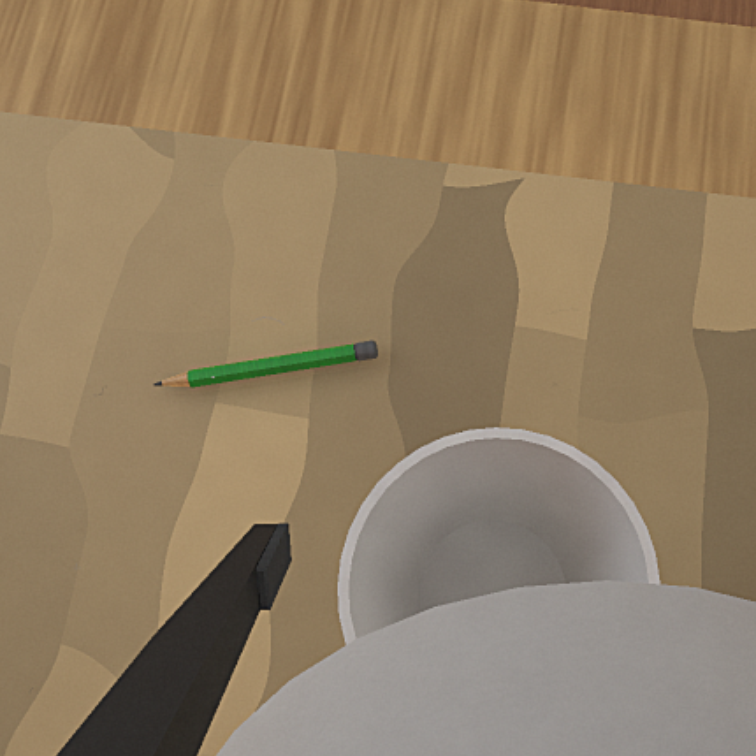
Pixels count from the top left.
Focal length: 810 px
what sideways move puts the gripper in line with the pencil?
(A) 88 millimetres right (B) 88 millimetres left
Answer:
B
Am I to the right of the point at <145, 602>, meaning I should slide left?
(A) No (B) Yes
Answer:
B
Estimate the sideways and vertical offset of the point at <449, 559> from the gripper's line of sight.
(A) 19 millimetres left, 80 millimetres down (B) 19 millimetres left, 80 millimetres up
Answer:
A
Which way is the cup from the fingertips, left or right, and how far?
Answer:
5 millimetres left
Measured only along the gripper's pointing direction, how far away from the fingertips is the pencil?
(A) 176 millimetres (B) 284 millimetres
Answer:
A
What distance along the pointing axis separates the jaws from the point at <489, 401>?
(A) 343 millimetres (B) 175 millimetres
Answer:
B
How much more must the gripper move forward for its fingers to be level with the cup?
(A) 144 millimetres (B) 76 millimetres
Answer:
A
